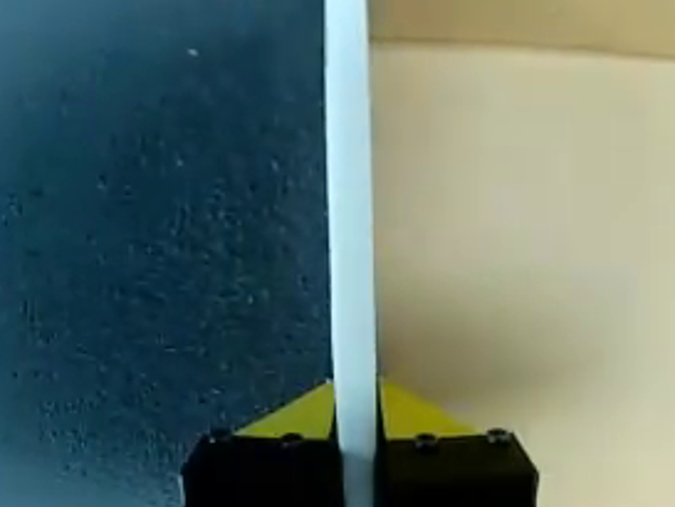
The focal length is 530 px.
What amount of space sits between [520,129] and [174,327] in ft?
0.291

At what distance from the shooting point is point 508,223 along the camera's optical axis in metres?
0.107

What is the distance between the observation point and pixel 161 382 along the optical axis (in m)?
0.118

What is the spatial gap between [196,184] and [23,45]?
0.200 feet

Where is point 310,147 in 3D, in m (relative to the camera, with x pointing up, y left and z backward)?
(0.022, 0.006, -0.109)

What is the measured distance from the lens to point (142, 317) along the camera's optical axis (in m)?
0.116

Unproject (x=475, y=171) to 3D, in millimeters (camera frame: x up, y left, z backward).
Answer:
(17, -29, -106)

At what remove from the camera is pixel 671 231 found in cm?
10.5

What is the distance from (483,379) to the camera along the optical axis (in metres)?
0.113

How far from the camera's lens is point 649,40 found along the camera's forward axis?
9.8cm

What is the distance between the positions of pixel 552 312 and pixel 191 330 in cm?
8.1

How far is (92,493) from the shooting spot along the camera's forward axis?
0.125 meters

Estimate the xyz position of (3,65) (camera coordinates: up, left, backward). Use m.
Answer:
(0.046, 0.087, -0.107)

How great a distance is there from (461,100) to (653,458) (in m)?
0.106

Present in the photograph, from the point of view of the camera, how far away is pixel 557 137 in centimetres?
10.3

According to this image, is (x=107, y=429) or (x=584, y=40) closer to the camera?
(x=584, y=40)

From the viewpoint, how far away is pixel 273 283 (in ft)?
0.371

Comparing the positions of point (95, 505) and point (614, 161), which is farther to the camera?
point (95, 505)

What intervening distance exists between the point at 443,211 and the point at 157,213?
2.48 inches

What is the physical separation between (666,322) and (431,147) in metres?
0.072
